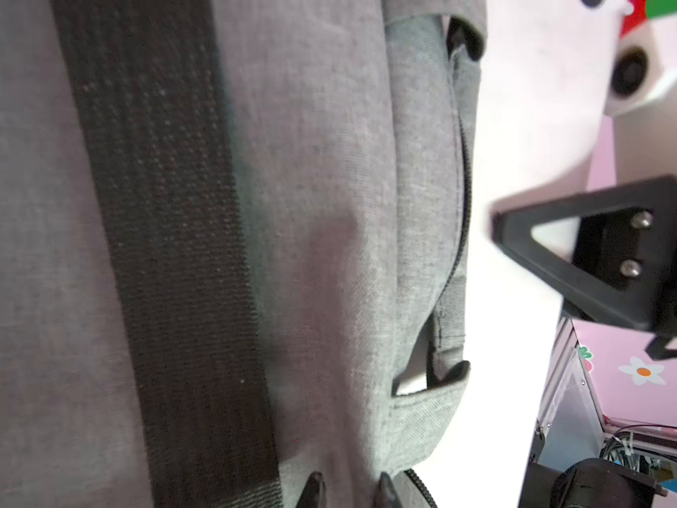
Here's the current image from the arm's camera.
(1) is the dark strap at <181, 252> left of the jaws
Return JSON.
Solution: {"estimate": true}
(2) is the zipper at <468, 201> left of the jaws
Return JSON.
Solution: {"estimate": false}
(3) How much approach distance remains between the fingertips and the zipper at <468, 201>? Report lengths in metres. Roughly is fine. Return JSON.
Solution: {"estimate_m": 0.06}
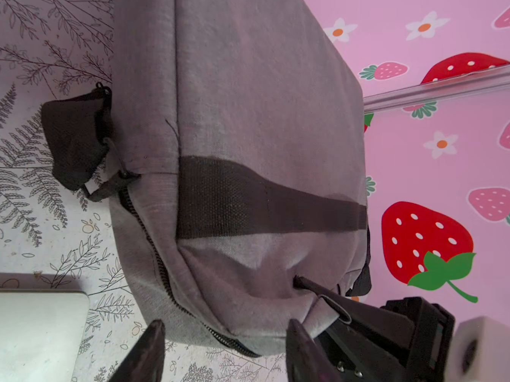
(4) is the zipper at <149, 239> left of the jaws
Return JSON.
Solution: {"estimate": true}
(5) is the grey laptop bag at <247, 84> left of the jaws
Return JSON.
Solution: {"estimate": false}
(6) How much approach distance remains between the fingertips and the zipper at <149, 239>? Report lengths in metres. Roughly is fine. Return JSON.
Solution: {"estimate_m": 0.04}
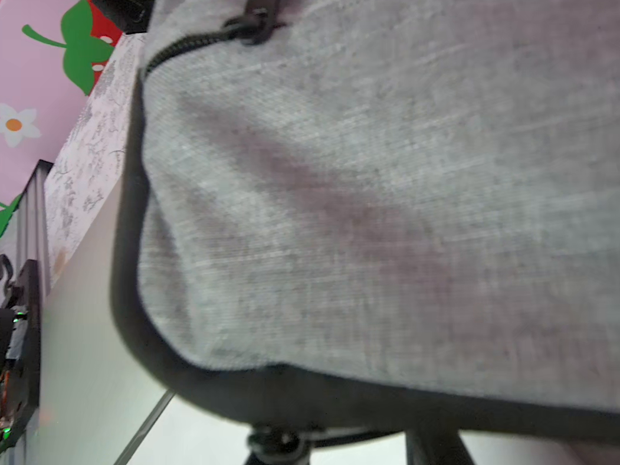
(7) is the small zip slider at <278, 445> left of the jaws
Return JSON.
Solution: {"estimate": true}
